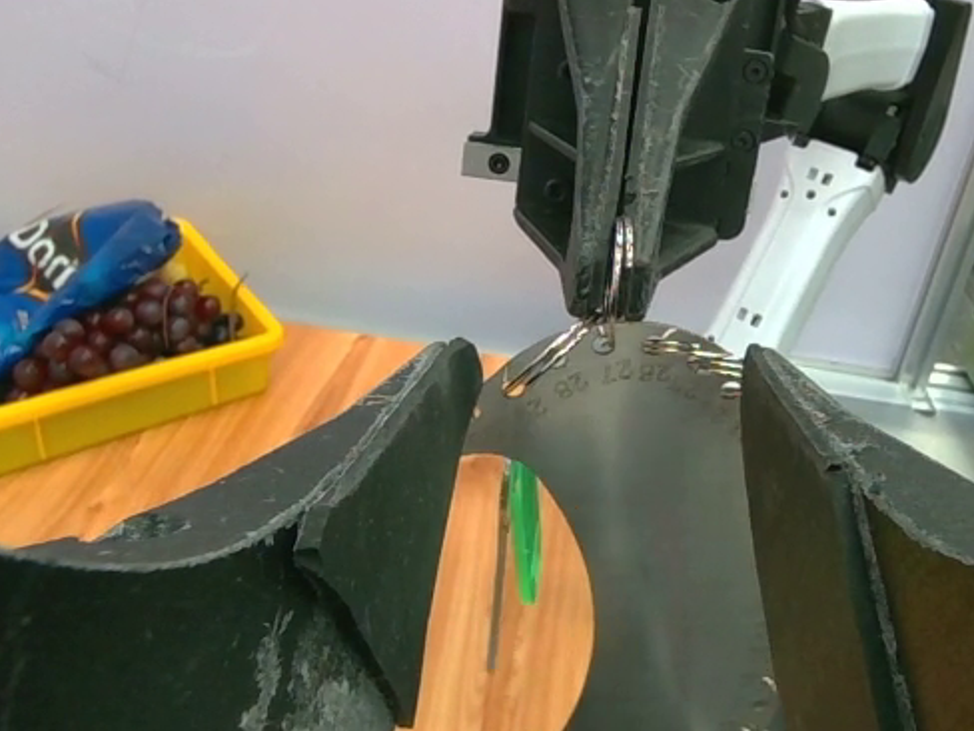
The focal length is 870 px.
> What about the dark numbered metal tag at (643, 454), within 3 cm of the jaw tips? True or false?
true
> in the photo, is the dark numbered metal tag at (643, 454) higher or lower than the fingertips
lower
